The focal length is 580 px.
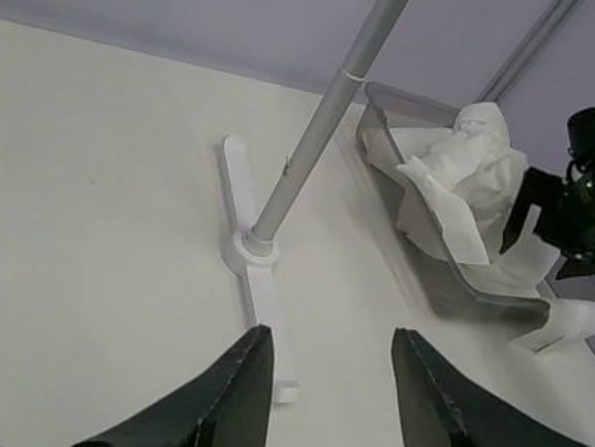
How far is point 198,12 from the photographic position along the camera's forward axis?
0.863m

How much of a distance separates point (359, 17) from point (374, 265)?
1.416ft

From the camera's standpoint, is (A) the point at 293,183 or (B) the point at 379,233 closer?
(A) the point at 293,183

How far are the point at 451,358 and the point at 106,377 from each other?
405 mm

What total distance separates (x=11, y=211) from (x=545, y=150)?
34.74 inches

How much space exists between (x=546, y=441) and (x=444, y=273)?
0.674m

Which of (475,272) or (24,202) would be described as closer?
(24,202)

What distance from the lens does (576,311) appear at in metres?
0.728

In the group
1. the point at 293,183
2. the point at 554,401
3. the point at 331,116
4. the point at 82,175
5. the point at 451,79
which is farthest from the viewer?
the point at 451,79

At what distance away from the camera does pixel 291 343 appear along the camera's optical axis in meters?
0.597

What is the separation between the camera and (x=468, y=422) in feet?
0.266

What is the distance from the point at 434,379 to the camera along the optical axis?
3.96 inches

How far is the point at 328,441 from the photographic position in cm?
53.3

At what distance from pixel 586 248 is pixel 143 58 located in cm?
65.1

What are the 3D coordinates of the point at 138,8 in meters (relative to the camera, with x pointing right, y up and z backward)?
(-0.217, 0.295, -0.834)

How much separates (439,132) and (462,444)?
835mm

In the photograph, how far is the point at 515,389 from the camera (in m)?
0.702

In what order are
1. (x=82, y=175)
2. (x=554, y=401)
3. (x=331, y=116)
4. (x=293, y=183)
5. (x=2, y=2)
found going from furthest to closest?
(x=2, y=2) > (x=554, y=401) > (x=82, y=175) > (x=293, y=183) > (x=331, y=116)

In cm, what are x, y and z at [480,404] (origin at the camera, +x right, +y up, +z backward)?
(2.9, -2.9, -8.9)

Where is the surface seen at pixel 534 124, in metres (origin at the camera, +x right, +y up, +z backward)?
(0.449, 0.188, -1.073)

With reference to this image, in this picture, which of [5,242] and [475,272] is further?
[475,272]

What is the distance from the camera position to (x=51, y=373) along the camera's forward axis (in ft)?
1.538

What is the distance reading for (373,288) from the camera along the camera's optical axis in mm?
714
